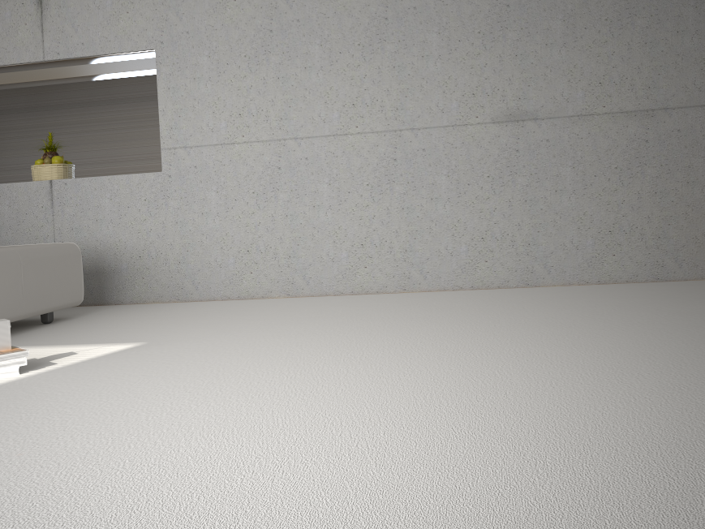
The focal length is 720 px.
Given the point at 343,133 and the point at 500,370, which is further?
the point at 343,133

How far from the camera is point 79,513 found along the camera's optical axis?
1.59m

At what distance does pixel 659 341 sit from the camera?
2.99m

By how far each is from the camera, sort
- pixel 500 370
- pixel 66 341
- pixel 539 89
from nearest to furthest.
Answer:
1. pixel 500 370
2. pixel 66 341
3. pixel 539 89

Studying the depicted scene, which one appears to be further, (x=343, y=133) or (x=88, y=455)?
(x=343, y=133)

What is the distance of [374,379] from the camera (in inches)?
104

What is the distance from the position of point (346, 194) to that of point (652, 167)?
2159 mm

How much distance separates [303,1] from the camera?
5.21 m

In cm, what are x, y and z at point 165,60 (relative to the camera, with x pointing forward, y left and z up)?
(543, 144, 157)

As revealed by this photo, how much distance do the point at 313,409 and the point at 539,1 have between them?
3.80 meters

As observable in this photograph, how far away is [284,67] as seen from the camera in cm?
528

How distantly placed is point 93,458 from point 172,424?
308 mm

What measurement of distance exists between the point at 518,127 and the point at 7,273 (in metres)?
3.45

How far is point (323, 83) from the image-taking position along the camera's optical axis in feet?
17.2

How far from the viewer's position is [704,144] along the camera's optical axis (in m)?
4.84

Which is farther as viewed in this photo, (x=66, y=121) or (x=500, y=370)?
(x=66, y=121)

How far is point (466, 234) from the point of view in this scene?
5.16 m

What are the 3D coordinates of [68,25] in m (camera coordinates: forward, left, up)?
(5.54, 2.25, 1.89)

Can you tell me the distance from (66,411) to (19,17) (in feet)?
14.3

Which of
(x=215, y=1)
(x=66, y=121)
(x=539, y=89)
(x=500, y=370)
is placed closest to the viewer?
(x=500, y=370)

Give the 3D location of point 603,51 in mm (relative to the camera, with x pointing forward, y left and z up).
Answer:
(4891, -1750, 1484)

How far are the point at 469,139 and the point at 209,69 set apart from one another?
6.69 ft

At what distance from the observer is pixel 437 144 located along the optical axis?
5136mm
